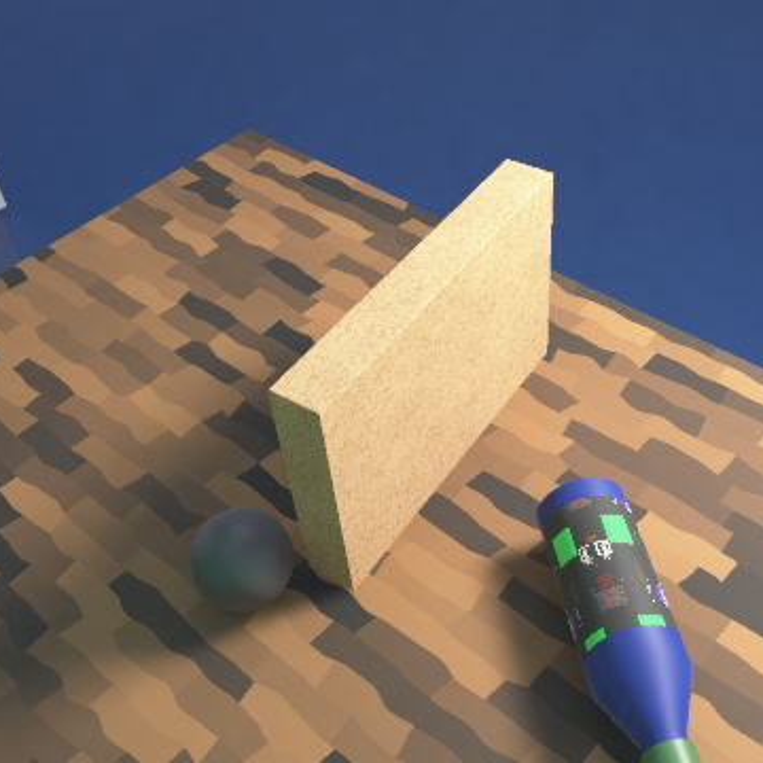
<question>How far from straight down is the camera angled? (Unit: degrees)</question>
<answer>45°</answer>
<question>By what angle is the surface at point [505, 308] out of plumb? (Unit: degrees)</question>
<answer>0°</answer>
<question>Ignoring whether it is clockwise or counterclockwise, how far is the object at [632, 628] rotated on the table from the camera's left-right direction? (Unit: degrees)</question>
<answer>82°</answer>
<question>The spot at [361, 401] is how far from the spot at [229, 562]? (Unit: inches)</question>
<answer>5.2 inches</answer>
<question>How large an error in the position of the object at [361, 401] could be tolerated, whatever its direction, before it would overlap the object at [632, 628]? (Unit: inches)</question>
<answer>3.2 inches</answer>
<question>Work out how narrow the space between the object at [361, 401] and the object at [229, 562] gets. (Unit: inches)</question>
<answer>0.3 inches</answer>
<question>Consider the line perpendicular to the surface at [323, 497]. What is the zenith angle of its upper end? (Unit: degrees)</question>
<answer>90°</answer>
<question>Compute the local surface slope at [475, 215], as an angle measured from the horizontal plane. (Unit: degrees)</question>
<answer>0°</answer>
